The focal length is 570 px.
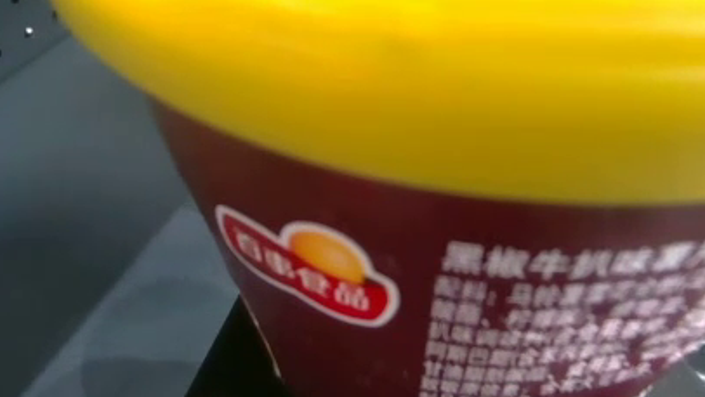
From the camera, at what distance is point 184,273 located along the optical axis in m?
0.290

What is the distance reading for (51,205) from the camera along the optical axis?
30.7 cm

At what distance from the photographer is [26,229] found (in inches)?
11.61

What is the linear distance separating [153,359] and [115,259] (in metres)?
0.060

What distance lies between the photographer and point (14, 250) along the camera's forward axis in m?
0.286

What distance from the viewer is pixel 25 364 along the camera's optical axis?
0.819 ft

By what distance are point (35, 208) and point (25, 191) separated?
15 millimetres

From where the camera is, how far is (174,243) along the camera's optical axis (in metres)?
0.301

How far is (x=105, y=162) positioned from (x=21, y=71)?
99mm

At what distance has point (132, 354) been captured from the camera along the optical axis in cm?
25.9

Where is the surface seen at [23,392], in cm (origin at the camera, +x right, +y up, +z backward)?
(-13.9, -8.3, -24.2)

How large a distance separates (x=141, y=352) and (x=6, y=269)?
3.20 inches

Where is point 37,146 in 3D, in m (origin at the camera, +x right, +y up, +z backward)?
(-0.179, 0.029, -0.332)

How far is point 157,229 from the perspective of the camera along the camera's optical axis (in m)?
0.305
